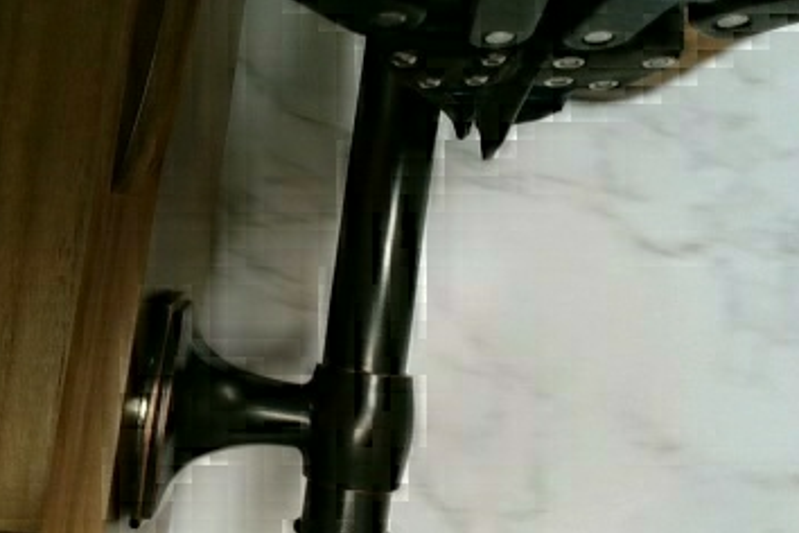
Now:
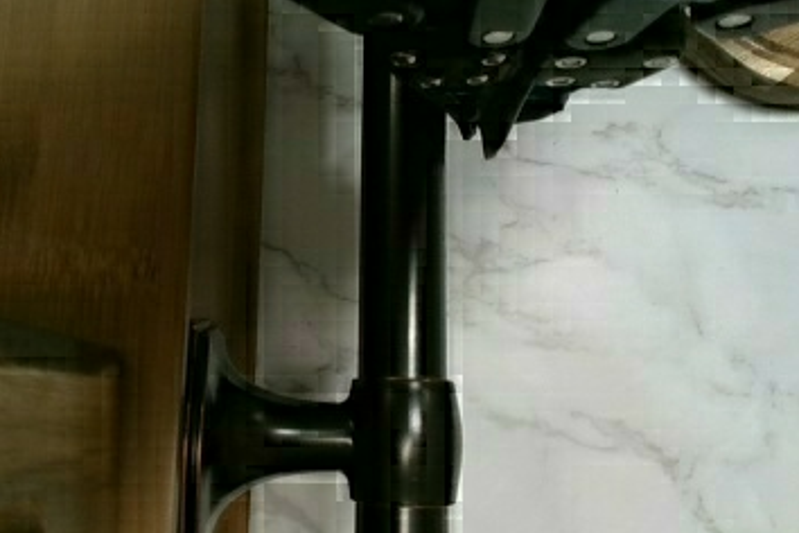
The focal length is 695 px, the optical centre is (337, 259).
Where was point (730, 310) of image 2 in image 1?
[477, 291]
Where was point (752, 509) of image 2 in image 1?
[461, 479]
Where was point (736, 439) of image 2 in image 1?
[458, 413]
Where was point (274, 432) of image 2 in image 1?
moved
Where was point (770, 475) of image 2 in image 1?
[485, 450]
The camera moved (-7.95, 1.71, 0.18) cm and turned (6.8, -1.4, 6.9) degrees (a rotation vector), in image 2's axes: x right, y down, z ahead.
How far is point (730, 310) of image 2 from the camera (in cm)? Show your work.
Same point in image 1: (477, 291)
Lens distortion: small
With the camera's turn undone = (477, 291) rotated by (-6.8, 1.4, -6.9) degrees = (504, 356)
Shift in x = 504 - 730 = -226 px
Pixels from centre = 504 - 337 = 167 px
Depth = (focal length × move right - pixels from centre × move ahead) / shift = (695 × (-7.95) - 167 × 0.18) / (-226) = (-5525.25 - 30.06) / (-226) = -5555.31 / (-226) = 24.6 cm
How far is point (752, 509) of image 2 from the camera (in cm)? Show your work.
Same point in image 1: (461, 479)
Lens distortion: small
With the camera's turn undone = (461, 479) rotated by (-6.8, 1.4, -6.9) degrees = (517, 556)
Shift in x = 517 - 752 = -235 px
Pixels from centre = 517 - 337 = 180 px
Depth = (focal length × move right - pixels from centre × move ahead) / shift = (695 × (-7.95) - 180 × 0.18) / (-235) = (-5525.25 - 32.4) / (-235) = -5557.65 / (-235) = 23.6 cm
